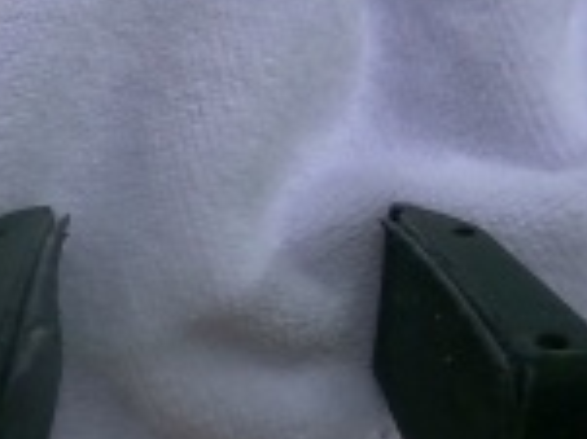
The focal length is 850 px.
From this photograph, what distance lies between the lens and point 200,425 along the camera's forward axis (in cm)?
9.9

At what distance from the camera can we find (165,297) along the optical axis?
0.097 metres

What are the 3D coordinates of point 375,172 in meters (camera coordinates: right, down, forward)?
(0.010, -0.006, 0.107)

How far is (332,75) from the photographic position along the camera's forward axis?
11.1cm

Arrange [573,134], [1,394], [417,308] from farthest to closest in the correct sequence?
1. [573,134]
2. [417,308]
3. [1,394]

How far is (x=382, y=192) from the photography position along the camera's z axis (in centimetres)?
10.5

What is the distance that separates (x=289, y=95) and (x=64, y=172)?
0.094 ft

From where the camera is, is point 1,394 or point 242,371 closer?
point 1,394

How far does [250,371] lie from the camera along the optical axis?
0.101 metres

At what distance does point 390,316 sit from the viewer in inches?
3.88

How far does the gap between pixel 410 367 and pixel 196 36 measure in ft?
0.146

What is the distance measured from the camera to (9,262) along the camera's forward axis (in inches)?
3.25

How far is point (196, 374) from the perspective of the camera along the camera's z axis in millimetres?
99

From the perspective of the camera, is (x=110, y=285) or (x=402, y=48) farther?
(x=402, y=48)

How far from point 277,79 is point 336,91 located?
0.042 feet

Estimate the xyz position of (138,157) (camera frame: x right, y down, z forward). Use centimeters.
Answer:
(-1.8, -0.7, 9.8)

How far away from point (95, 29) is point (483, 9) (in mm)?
54

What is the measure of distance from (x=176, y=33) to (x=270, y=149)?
0.018m

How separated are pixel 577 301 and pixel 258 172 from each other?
1.65 inches

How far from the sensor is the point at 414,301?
92mm

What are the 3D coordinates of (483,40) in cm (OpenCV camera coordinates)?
(2.5, -2.4, 11.9)

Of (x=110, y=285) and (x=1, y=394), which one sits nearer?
(x=1, y=394)

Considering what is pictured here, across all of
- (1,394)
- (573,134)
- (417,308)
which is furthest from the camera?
(573,134)
